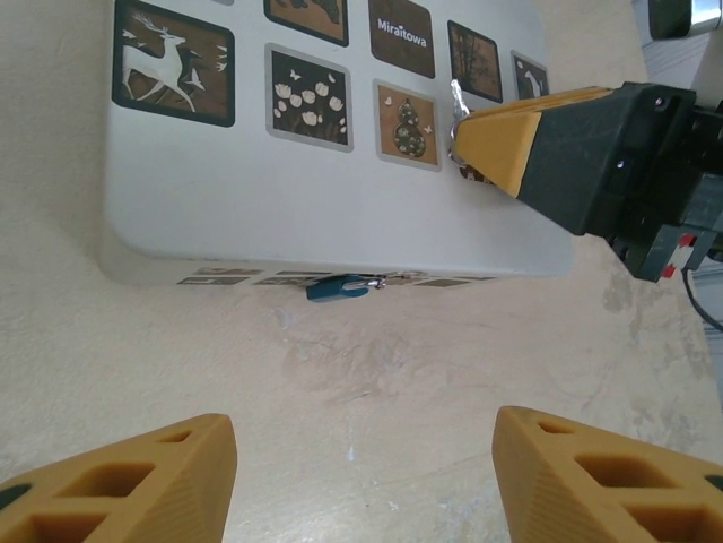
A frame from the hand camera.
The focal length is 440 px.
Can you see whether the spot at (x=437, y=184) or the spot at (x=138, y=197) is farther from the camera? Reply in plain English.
It would be the spot at (x=437, y=184).
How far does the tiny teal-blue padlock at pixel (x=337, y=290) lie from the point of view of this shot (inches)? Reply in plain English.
It's 9.0 in away.
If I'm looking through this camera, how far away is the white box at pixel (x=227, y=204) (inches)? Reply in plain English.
About 5.9 in from the camera.
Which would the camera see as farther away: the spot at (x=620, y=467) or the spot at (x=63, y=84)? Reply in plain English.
Farther: the spot at (x=63, y=84)
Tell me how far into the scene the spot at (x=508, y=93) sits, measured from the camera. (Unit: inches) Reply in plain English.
9.8 in or so.
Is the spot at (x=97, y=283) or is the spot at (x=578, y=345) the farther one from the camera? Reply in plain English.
The farther one is the spot at (x=578, y=345).
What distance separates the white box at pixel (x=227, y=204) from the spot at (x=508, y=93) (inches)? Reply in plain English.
~7.1 in
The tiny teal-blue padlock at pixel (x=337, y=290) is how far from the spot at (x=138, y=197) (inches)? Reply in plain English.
Close to 4.5 in.
